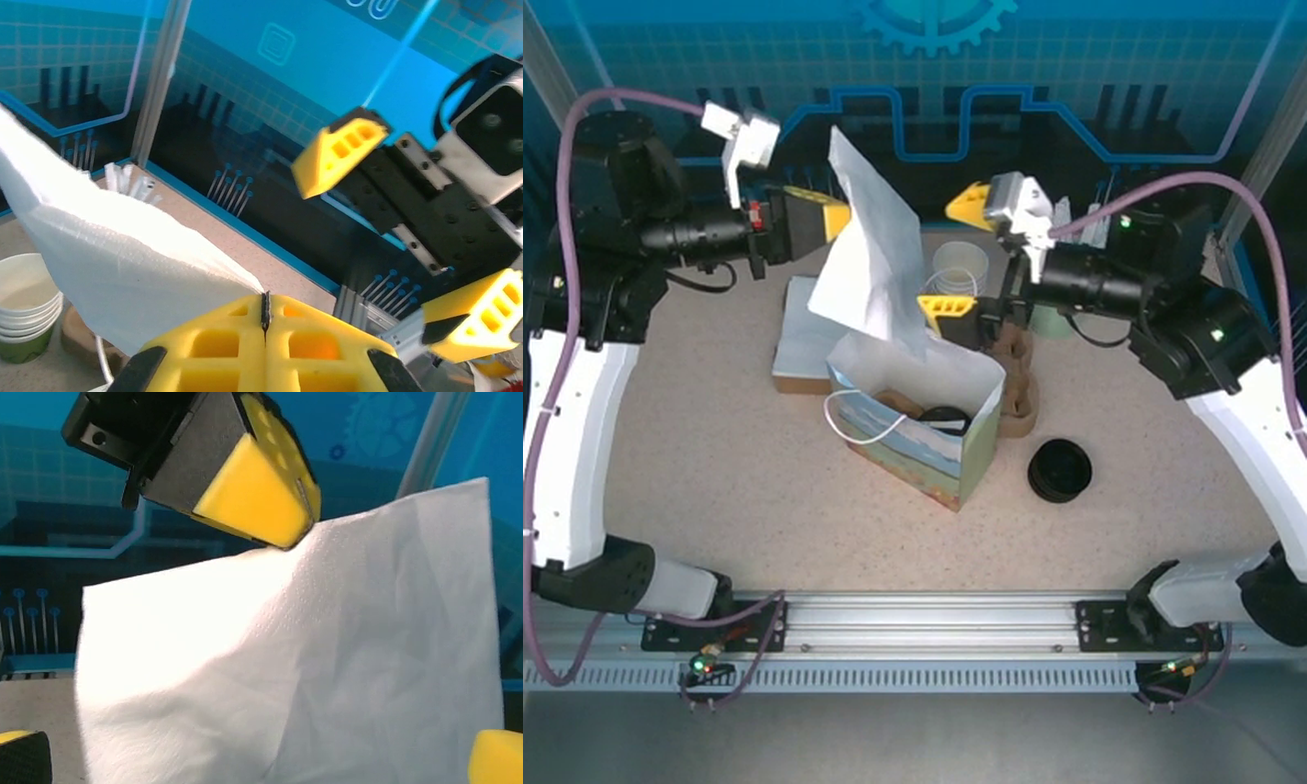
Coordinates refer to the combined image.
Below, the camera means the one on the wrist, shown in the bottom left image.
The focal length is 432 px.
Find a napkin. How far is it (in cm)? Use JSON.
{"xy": [313, 688], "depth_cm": 17.0}
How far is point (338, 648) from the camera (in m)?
0.171
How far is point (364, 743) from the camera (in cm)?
18.9
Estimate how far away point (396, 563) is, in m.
0.175
